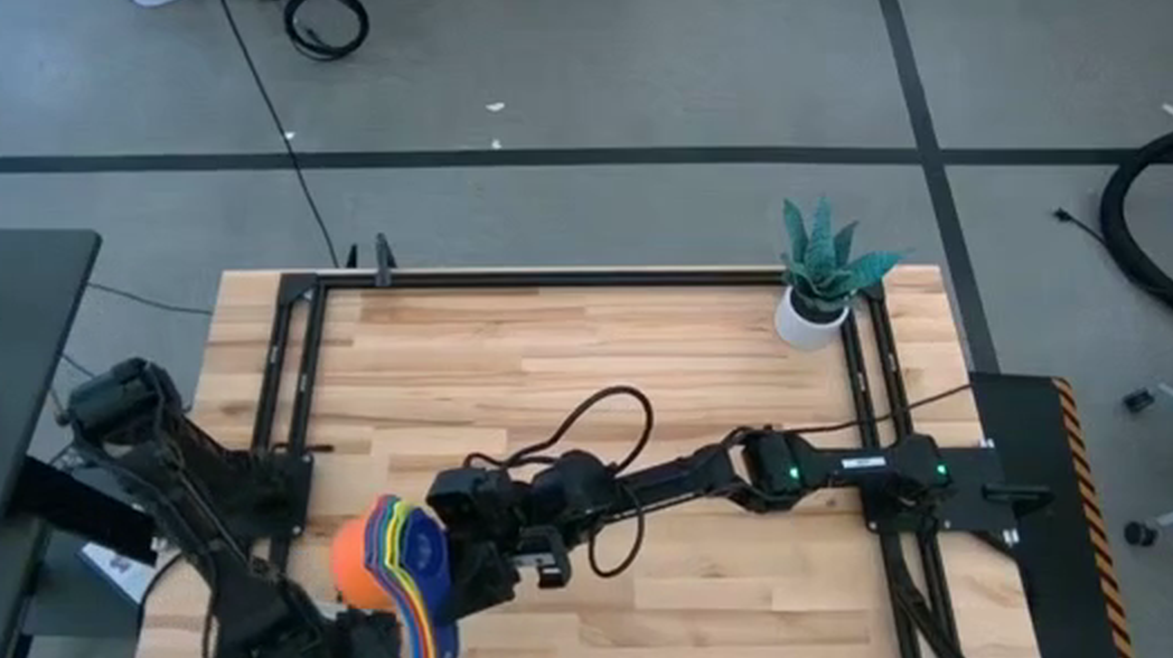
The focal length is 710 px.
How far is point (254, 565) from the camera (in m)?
0.709
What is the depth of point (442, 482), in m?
0.637
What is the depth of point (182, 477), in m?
0.665
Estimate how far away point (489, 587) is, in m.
0.616
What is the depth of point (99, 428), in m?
0.664
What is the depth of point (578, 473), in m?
0.671
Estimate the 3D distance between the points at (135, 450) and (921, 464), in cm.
86.9
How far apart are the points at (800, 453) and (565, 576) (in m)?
0.334
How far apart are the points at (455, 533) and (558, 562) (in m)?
0.111
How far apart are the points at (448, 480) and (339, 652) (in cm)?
30.3
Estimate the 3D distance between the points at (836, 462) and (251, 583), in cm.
63.8
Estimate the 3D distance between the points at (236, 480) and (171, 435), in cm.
21.1
